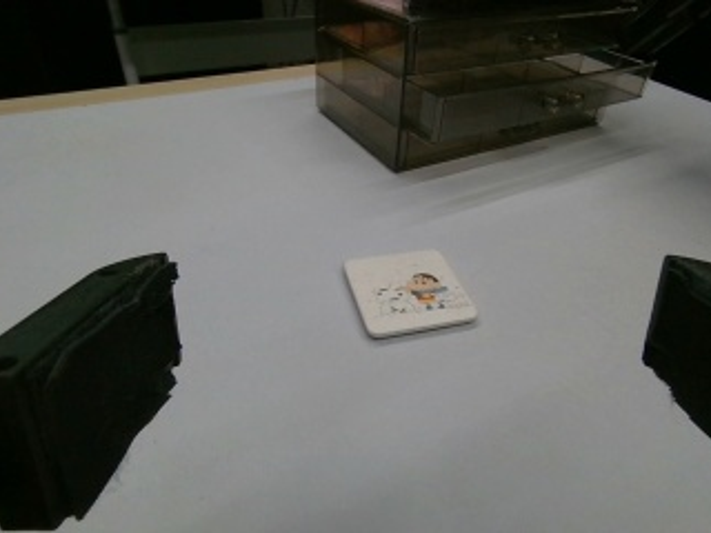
- depth of the point at <138, 409>
1. 3.3 inches
2. 6.5 inches
3. 0.8 inches
4. 1.7 inches
- 1
- Tell me the distance between the small white picture card @ <409, 292> and the point at <138, 409>.
1. 7.0 inches
2. 2.2 inches
3. 3.3 inches
4. 4.8 inches
- 1
- Between the point at <107, 318> and the point at <223, 287>, what's the distance?
1. 4.5 inches
2. 7.2 inches
3. 2.8 inches
4. 11.6 inches
- 2
- Is the point at <223, 287> out past 5 inches from the camera?
1. No
2. Yes
- 2
- the point at <532, 458> further from lens than the small white picture card @ <409, 292>
1. Yes
2. No
- 2
- Estimate the camera's range to the point at <547, 132>.
1. 35.8 inches
2. 16.4 inches
- 2
- How far is the point at <63, 134> from me, looking through this camera?
1. 42.9 inches
2. 9.0 inches
3. 15.2 inches
4. 25.5 inches
- 3
